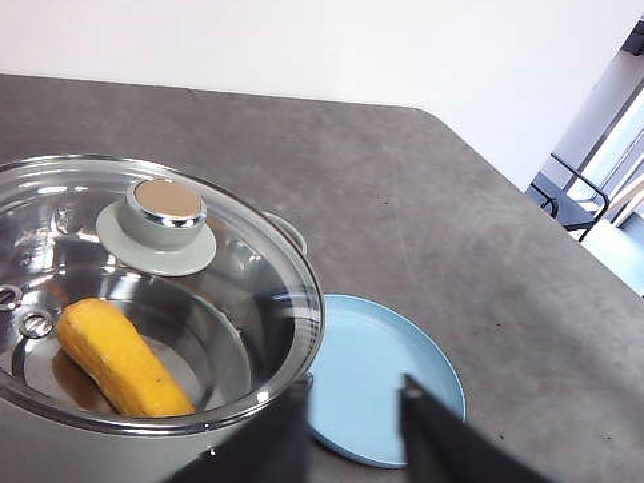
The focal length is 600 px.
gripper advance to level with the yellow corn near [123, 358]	0.231 meters
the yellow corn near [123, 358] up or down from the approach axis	down
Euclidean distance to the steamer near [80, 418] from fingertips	0.211 meters
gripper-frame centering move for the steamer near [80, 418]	0.132 meters to the left, 0.096 meters down
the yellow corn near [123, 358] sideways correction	0.149 meters to the left
